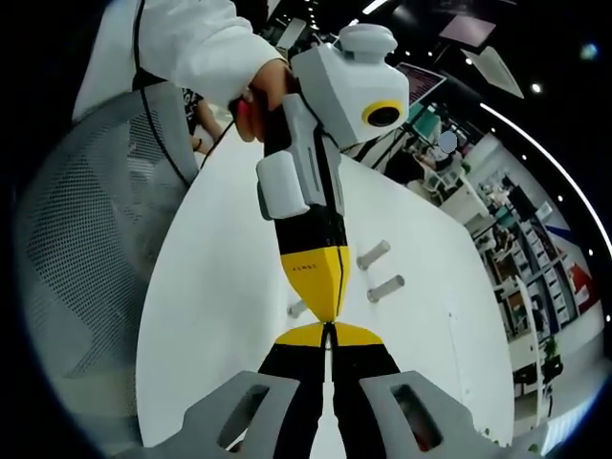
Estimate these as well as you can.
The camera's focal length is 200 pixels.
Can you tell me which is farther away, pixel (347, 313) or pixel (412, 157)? pixel (412, 157)
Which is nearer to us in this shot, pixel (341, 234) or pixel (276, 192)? pixel (276, 192)
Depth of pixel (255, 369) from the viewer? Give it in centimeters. 17.8cm
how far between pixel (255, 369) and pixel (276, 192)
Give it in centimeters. 19.3cm
